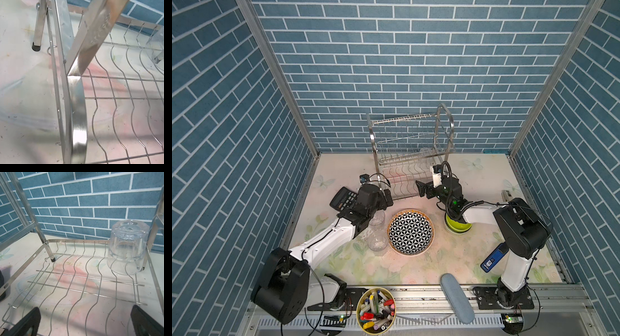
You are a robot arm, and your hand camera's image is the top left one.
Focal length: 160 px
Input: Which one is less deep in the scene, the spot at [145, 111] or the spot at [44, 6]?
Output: The spot at [44, 6].
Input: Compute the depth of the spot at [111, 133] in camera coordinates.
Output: 28.0 cm.
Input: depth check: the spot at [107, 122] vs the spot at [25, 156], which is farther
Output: The spot at [107, 122].
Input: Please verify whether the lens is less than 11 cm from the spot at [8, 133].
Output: No.
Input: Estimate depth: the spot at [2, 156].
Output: 20.1 cm.
